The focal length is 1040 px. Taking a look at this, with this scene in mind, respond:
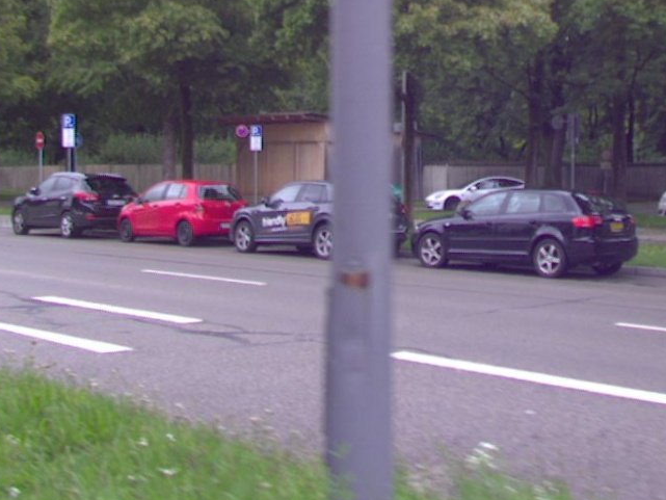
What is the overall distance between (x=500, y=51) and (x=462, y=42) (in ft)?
7.09

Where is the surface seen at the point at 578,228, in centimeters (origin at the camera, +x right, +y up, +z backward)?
(378, 31, -1566)

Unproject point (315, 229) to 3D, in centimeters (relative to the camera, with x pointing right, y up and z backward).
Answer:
(-29, 41, -2032)

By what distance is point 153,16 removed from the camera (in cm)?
2681

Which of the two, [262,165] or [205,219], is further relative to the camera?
[262,165]

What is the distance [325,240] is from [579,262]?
5.74 meters

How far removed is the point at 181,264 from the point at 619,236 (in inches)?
325

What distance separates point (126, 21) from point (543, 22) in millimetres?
12014

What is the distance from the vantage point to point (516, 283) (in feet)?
52.4

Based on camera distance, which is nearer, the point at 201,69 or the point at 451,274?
the point at 451,274

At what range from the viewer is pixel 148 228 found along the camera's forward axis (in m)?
25.1

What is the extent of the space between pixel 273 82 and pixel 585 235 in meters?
16.1

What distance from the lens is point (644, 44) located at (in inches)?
932

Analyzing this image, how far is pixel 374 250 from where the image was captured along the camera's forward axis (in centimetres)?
1990

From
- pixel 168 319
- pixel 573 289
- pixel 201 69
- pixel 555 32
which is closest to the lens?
pixel 168 319

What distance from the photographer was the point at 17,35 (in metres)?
46.1

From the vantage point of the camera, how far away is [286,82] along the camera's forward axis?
98.7 ft

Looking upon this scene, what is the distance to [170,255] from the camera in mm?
23138

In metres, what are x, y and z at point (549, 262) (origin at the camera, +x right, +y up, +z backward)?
(3.40, -0.20, -16.01)

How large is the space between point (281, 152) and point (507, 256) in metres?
30.4

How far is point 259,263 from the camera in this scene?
20.4 m

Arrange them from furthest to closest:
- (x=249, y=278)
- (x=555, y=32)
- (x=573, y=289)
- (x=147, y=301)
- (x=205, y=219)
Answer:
(x=205, y=219)
(x=555, y=32)
(x=249, y=278)
(x=573, y=289)
(x=147, y=301)

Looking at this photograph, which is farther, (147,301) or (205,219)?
(205,219)
